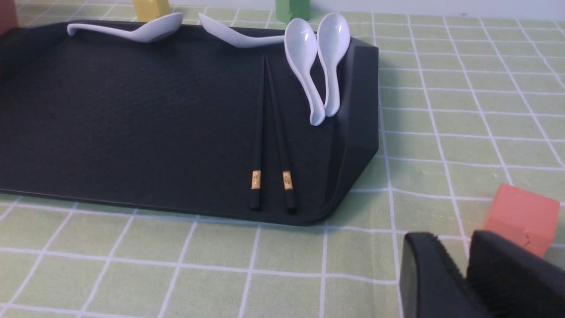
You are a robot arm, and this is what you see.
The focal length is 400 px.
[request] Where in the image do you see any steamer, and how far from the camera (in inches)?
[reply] I can't tell, because I don't see any steamer.
[request] Camera-wise, the surface at <161, 116> or the orange cube near <523, 217>, which is closer?
[reply] the orange cube near <523, 217>
[request] How far does the surface at <63, 217> lie from the point of view of this shot? (Unit: inches) A rough figure will do.
[reply] 11 inches
